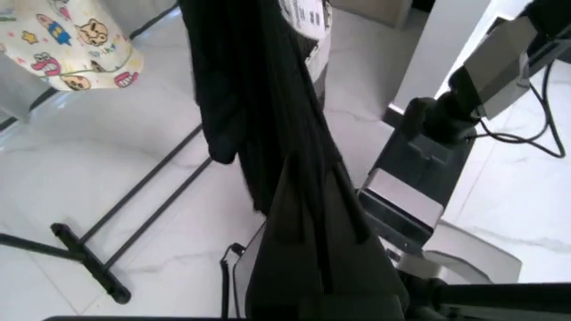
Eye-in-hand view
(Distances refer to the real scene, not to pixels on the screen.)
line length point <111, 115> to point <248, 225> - 0.806 m
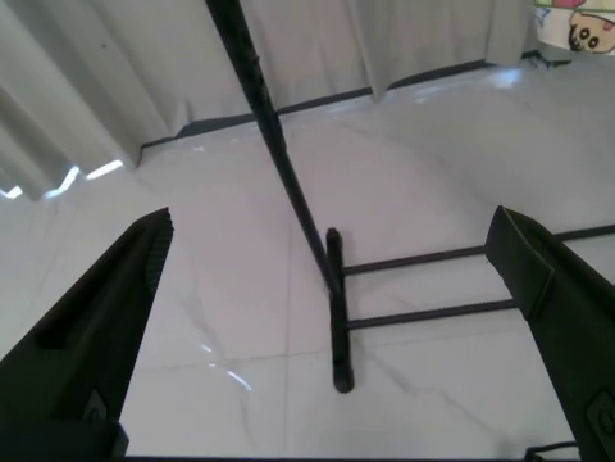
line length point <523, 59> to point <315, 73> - 0.651 m
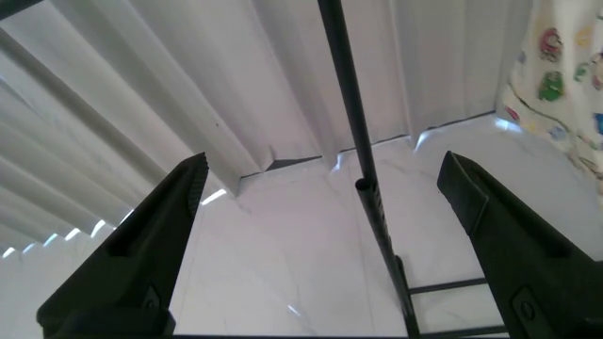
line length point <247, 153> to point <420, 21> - 0.917 m
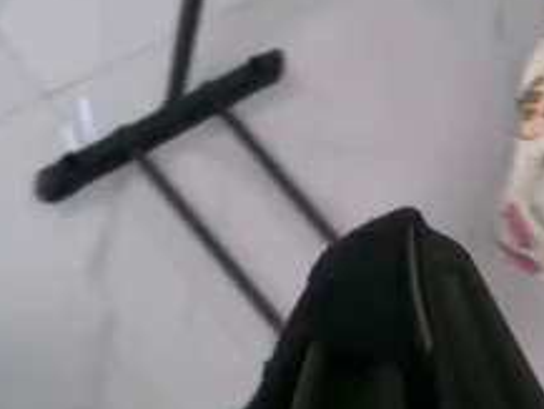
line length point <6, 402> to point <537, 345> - 0.708 m
